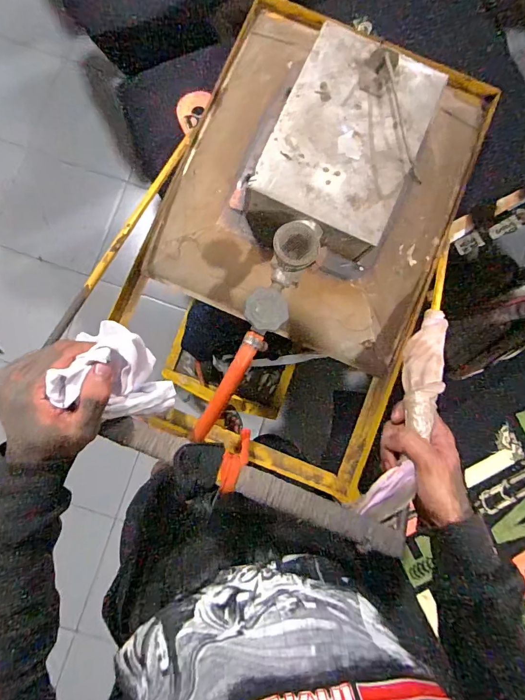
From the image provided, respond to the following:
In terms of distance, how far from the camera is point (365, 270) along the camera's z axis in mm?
440

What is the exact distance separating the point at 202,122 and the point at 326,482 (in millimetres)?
493

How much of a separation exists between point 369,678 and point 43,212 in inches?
63.47

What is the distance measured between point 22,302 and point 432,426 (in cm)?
152.3

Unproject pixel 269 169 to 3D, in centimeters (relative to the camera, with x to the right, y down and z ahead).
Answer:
(0.6, -18.2, 37.4)

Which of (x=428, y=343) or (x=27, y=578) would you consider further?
(x=428, y=343)

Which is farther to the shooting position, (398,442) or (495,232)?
(495,232)

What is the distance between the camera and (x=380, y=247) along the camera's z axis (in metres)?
0.437

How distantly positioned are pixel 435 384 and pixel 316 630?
10.01 inches

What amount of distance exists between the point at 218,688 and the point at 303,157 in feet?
1.394

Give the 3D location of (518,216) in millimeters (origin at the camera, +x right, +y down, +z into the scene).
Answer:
(479, -256, 735)

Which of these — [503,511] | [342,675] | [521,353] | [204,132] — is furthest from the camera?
[521,353]

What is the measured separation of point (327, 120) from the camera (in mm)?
375

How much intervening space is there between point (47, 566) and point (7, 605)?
0.117ft

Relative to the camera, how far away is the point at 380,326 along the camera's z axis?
48.1 cm

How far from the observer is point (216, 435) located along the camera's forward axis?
487mm

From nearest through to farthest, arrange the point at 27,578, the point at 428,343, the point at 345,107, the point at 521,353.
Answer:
the point at 27,578 < the point at 345,107 < the point at 428,343 < the point at 521,353

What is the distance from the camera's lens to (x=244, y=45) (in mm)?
466

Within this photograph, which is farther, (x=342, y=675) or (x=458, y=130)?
(x=458, y=130)

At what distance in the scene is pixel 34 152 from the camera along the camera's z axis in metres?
1.310

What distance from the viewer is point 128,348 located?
0.318 metres

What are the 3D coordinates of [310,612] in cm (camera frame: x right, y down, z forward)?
(3.6, 19.8, 31.3)

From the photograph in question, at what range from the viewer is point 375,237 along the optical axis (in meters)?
0.381
